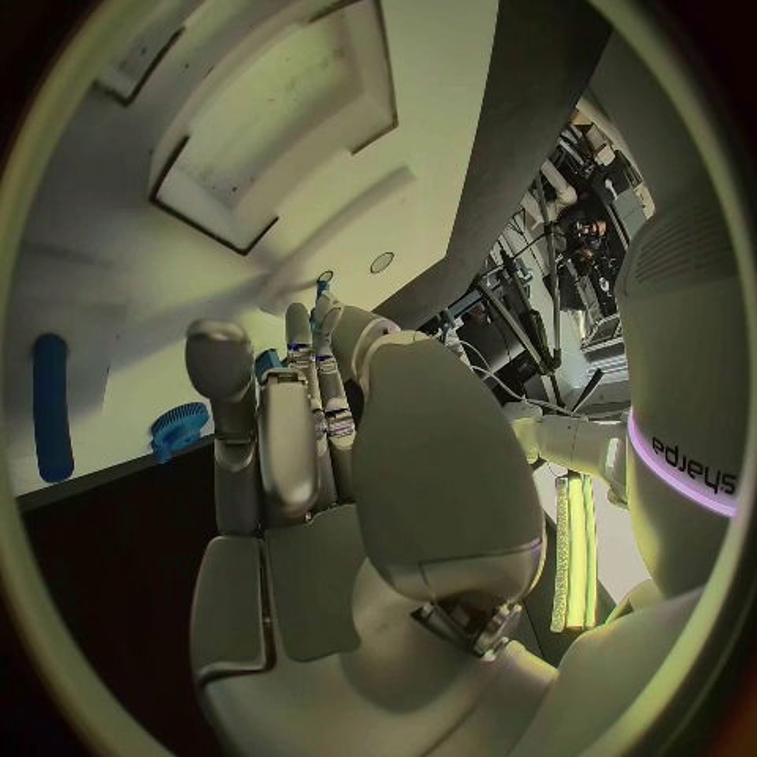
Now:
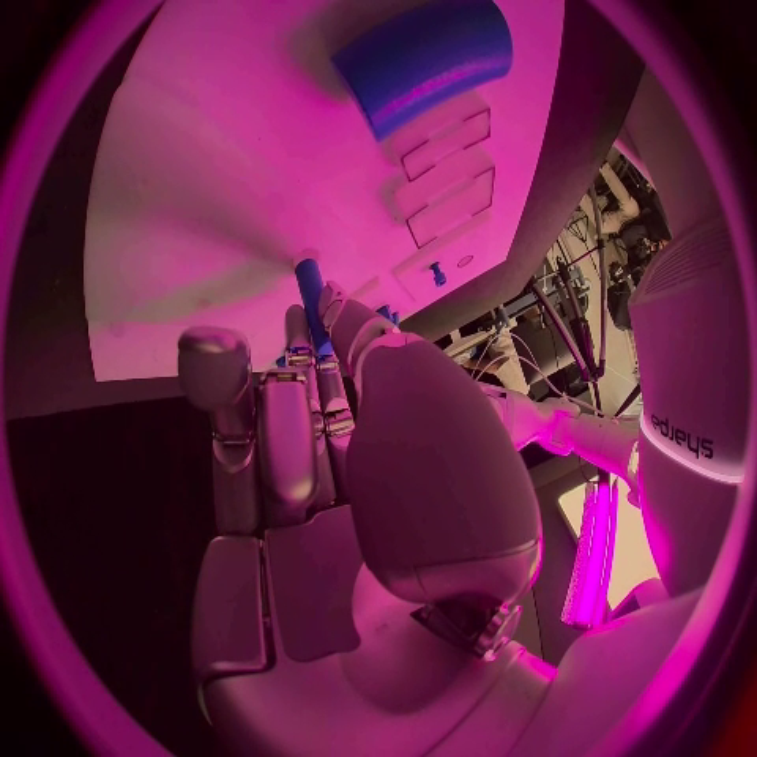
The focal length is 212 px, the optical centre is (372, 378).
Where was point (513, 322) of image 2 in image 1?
[459, 322]
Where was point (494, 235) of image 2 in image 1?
[425, 219]
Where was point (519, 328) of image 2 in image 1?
[465, 328]
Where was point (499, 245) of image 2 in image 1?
[434, 235]
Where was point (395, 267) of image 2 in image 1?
[255, 294]
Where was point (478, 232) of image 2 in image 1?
[397, 213]
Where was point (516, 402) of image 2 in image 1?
hidden
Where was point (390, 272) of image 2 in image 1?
[251, 303]
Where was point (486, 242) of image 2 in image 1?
[414, 230]
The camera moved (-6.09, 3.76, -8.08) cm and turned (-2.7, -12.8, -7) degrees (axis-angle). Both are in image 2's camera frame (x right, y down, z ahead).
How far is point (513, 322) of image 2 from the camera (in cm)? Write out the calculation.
Match in image 1: (459, 322)
Lens distortion: too large to triangulate
Depth ≈ 132.7 cm
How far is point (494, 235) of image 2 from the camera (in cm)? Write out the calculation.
Match in image 1: (425, 219)
Lens distortion: too large to triangulate
Depth ≈ 21.0 cm
